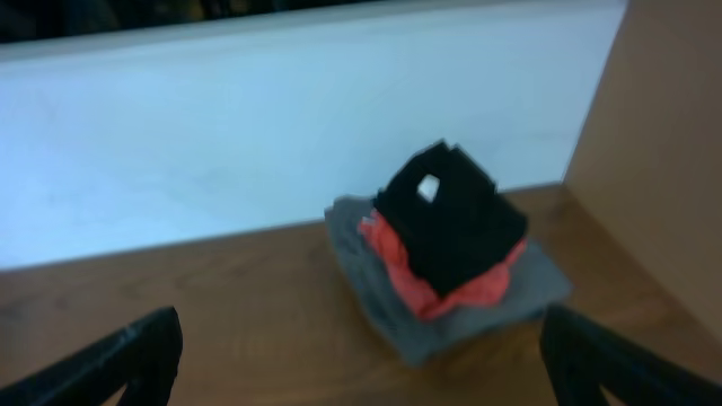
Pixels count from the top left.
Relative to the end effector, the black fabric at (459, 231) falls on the right.
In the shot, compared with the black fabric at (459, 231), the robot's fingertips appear lower.
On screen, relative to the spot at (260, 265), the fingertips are lower.
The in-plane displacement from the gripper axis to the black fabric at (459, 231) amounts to 13.1 centimeters to the right and 16.3 centimeters down.
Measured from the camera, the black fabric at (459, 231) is 47.8 centimeters away.
